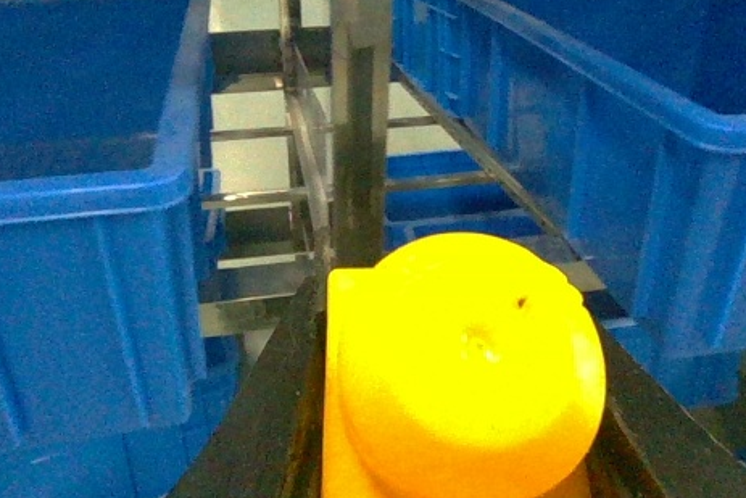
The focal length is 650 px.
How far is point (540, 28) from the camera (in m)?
0.554
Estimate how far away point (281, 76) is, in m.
1.184
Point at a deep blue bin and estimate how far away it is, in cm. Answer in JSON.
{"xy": [16, 224], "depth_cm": 29.2}
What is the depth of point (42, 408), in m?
0.348
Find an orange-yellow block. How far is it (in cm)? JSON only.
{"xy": [469, 376], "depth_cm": 6.4}
